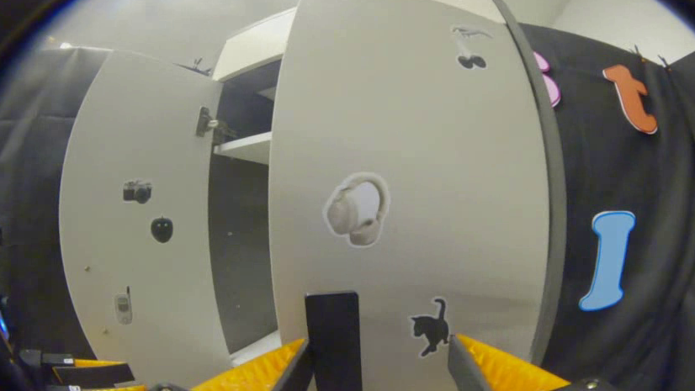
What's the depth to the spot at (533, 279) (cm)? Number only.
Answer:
19.3
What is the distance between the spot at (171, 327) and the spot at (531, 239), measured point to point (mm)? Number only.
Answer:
469
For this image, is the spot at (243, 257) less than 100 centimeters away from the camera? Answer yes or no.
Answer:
yes
